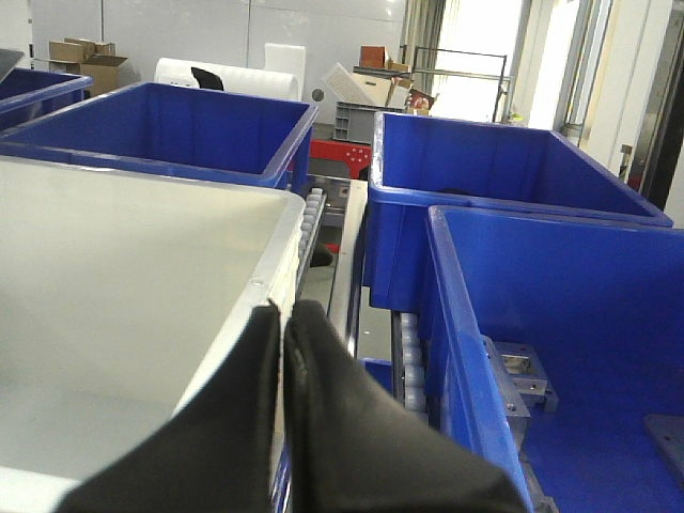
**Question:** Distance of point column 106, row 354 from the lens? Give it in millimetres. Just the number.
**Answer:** 479

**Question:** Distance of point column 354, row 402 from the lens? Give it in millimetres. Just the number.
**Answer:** 79

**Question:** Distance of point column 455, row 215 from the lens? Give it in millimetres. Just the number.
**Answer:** 567

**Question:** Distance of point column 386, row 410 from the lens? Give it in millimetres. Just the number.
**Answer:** 77

